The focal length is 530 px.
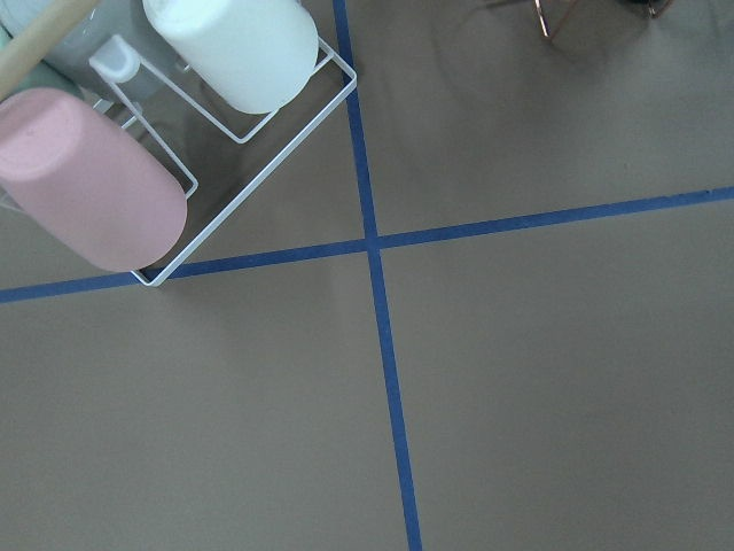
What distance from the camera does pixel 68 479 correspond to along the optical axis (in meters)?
0.399

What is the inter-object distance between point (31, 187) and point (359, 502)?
0.297 m

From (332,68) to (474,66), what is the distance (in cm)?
11.3

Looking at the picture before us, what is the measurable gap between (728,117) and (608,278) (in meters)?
0.162

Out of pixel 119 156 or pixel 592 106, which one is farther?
pixel 592 106

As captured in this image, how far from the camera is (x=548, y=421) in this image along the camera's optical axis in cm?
40.0

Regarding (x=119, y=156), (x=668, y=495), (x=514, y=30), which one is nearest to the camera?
(x=119, y=156)

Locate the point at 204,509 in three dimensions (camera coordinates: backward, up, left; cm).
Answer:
(-39.7, -17.1, 12.1)

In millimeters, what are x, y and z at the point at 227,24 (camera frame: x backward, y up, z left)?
(-271, 129, 71)

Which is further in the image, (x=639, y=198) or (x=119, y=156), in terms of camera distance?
(x=639, y=198)

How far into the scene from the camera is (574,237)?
0.411 metres

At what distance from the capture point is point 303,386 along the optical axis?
0.403 meters

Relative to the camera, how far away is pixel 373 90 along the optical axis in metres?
0.421

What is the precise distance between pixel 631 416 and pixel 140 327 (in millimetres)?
377

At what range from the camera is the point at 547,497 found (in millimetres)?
396

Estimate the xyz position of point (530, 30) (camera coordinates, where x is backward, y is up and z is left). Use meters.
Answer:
(-0.424, 0.198, -0.130)

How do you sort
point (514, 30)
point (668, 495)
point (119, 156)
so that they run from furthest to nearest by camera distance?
point (514, 30) > point (668, 495) > point (119, 156)

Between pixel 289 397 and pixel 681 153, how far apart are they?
35.8 centimetres

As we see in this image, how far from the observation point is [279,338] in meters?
0.406

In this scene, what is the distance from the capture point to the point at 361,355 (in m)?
0.405

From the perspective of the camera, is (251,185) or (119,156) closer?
(119,156)

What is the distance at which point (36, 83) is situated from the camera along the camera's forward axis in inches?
11.03

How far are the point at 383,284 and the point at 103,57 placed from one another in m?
0.233
